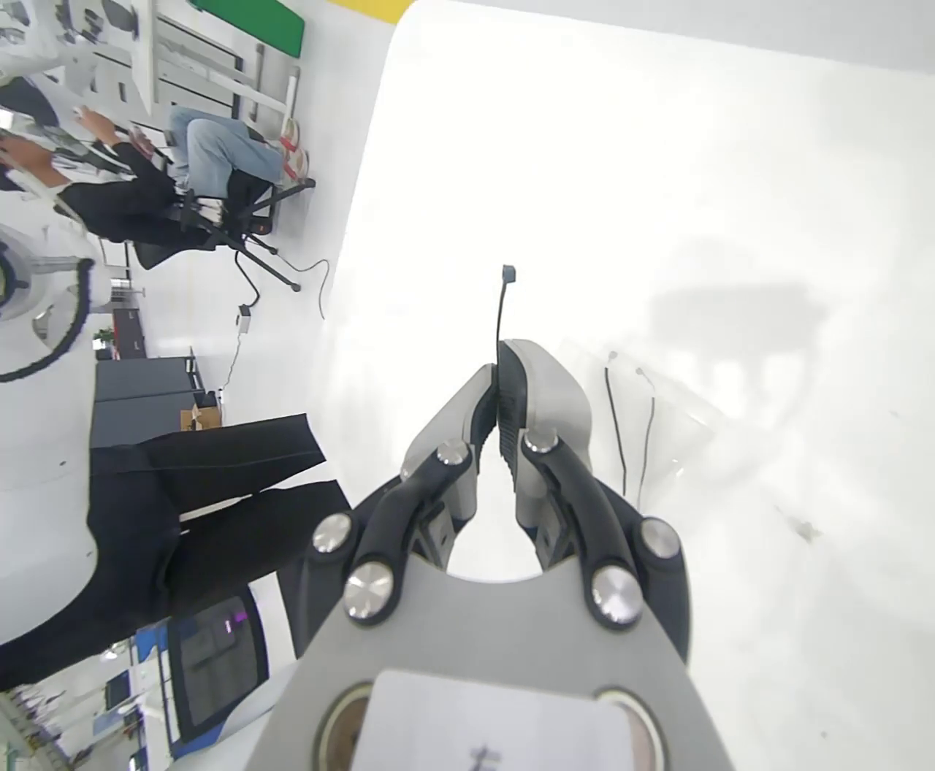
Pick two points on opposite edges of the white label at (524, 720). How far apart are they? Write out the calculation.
Actual size ≈ 3.6 cm
Edge pixels: (364, 720), (627, 720)
Size in the image = 627 − 364 = 263 px
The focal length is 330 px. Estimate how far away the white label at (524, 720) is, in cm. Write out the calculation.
Distance from the camera = focal length × actual size / size in the image = 330 × 3.6 / 263 = 4.5 cm
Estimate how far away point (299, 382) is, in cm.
229.5
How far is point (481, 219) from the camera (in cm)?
28.4
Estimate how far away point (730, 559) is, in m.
0.183
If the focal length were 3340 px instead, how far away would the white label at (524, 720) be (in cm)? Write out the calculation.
Distance from the camera = focal length × actual size / size in the image = 3340 × 3.6 / 263 = 45.7 cm
